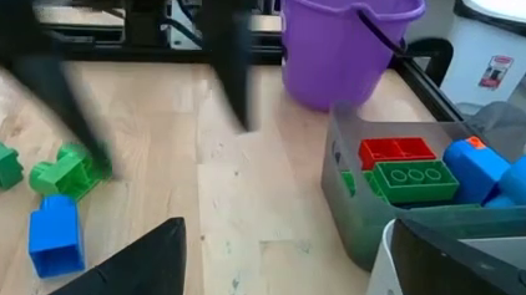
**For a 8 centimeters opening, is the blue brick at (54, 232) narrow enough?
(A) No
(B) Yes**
B

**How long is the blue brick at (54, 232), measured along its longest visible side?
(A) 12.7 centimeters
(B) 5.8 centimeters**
B

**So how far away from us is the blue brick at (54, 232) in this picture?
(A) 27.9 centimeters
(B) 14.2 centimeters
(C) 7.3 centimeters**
A

